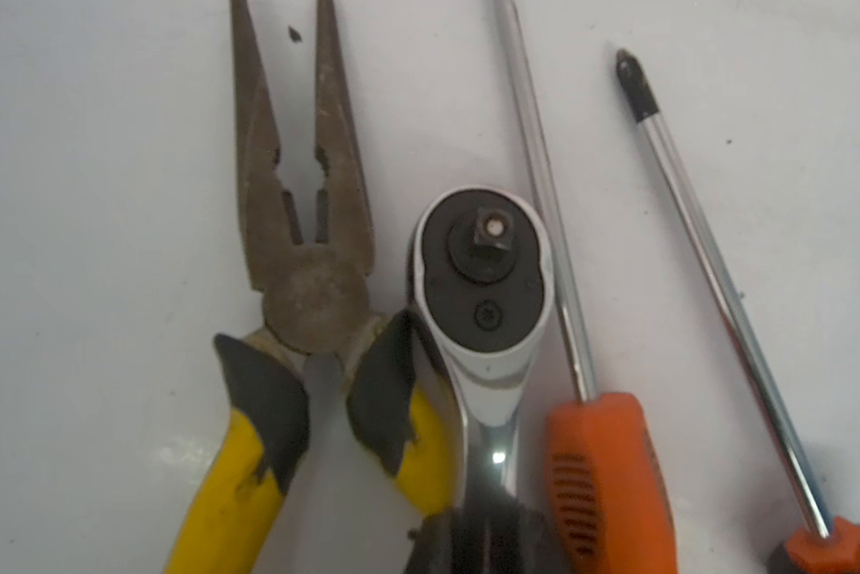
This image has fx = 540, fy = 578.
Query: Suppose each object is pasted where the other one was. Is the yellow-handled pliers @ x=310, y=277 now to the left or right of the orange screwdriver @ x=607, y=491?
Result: Right.
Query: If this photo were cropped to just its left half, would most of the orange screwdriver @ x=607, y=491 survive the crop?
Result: No.
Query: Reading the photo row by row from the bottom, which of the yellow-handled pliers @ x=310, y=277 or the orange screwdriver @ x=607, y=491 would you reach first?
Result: The orange screwdriver.
